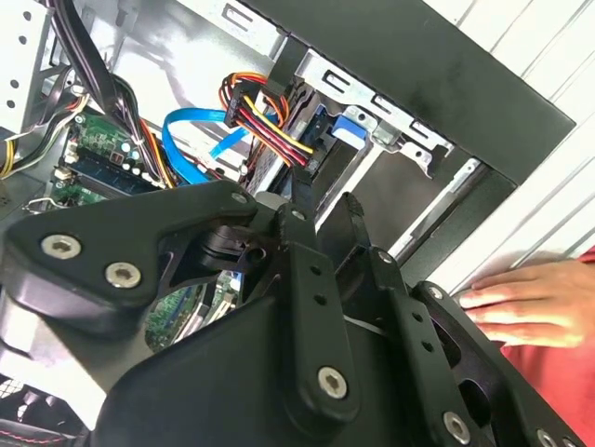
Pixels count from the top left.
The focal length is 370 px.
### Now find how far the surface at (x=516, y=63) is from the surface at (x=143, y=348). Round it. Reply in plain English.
The distance of the surface at (x=143, y=348) from the surface at (x=516, y=63) is about 37 centimeters.

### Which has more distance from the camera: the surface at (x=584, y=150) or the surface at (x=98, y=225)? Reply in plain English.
Of the surface at (x=98, y=225) and the surface at (x=584, y=150), the one with the larger depth is the surface at (x=584, y=150).

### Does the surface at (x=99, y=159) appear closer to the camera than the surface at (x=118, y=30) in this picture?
Nope.

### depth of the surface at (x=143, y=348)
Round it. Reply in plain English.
The depth at the surface at (x=143, y=348) is 7 centimeters.

